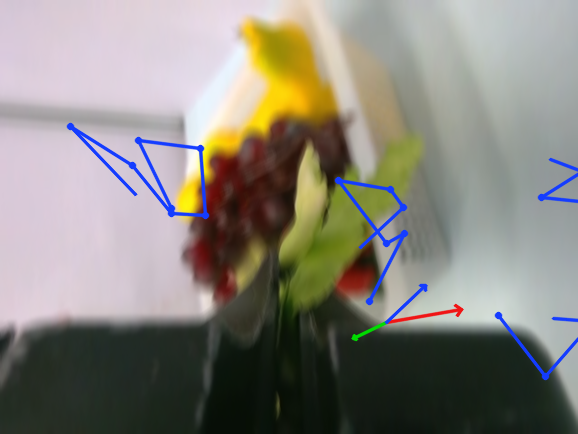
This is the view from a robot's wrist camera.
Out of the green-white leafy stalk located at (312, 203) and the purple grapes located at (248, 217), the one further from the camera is the purple grapes.
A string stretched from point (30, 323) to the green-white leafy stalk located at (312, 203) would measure 85.1 cm.
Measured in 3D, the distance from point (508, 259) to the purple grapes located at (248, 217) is 17.9 cm.
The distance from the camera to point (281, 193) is 23.6 cm.
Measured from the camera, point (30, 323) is 72.7 cm away.
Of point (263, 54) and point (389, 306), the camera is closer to point (389, 306).
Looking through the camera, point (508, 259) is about 23.1 cm away.
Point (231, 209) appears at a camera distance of 25.9 cm.
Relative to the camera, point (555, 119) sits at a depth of 20.4 cm.
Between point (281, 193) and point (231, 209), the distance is 4.4 cm.
